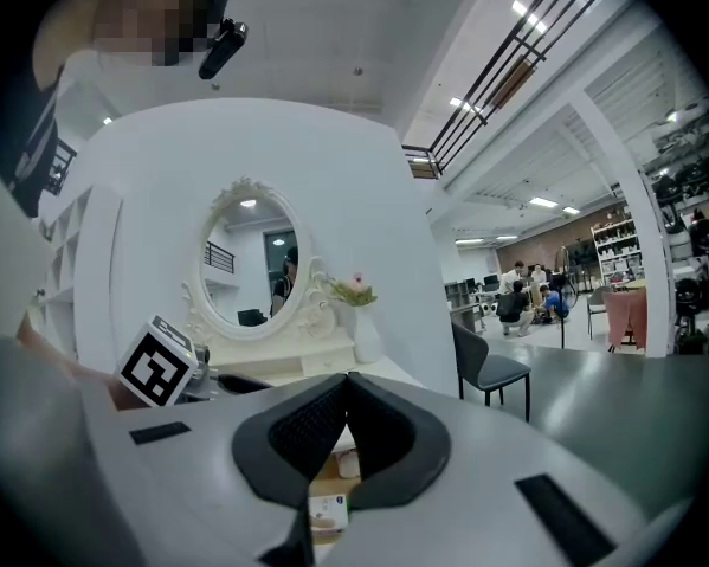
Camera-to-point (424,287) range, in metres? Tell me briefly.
The camera is 0.784m from point (424,287).
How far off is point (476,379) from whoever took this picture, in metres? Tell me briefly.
Roughly 0.732m from the viewpoint.
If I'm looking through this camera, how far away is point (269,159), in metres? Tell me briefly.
Depth: 0.710m.
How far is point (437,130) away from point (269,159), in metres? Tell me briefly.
I'd say 4.115m.
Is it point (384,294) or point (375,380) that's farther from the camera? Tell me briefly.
The farther one is point (384,294).
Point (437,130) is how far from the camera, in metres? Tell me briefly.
Estimated at 2.960m.
